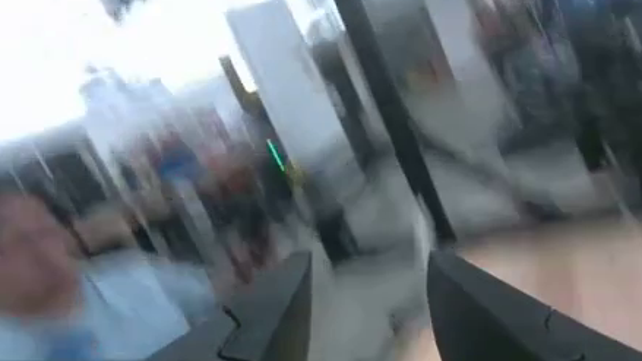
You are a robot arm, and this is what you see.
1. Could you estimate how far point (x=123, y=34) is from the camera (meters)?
Approximately 2.96 m.
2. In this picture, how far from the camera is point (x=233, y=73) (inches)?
Depth: 119 in.
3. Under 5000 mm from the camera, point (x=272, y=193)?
yes
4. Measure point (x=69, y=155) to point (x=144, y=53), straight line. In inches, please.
Just about 30 in.
